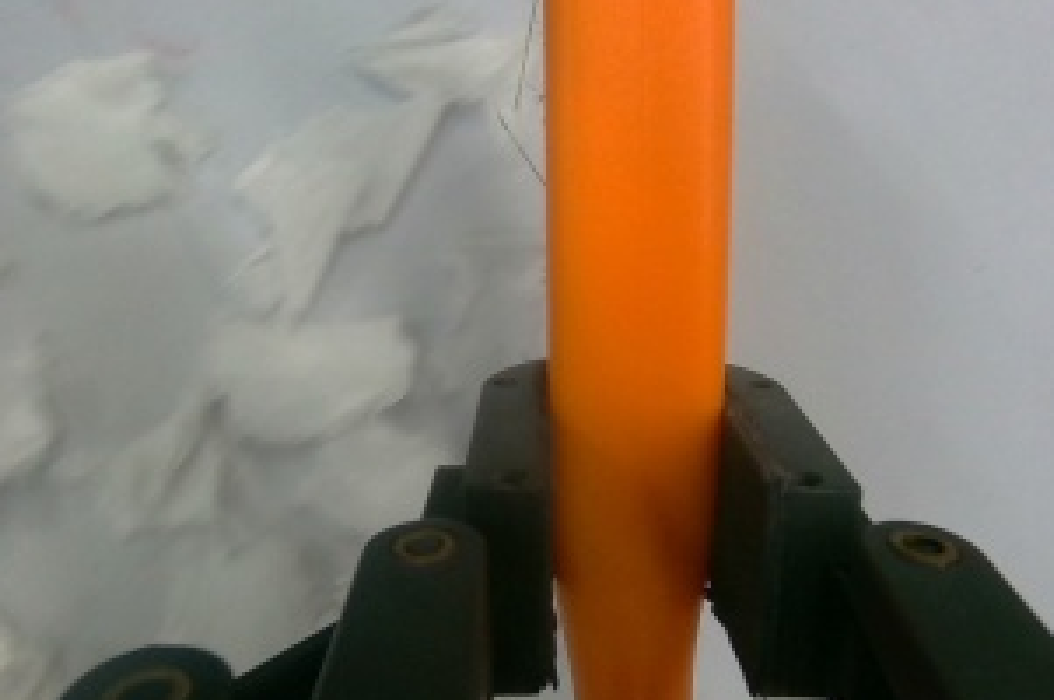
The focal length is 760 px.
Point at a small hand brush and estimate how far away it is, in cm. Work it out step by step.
Location: (635, 281)
Endpoints: (548, 385), (723, 385)
Apparent size = 723 - 548 = 175 px
Physical size ≈ 2.1 cm
Depth = focal length · physical size / apparent size = 760 · 2.1 / 175 = 9.1 cm
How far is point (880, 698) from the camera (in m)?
0.067
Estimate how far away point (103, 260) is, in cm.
21.3
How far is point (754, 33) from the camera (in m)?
0.238
